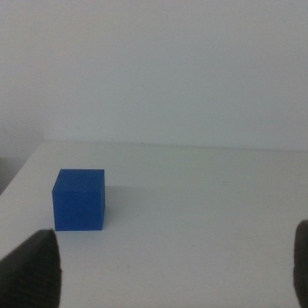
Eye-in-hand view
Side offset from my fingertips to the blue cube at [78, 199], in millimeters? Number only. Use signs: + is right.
-100
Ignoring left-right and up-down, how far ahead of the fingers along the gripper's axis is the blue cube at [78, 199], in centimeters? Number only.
27.1
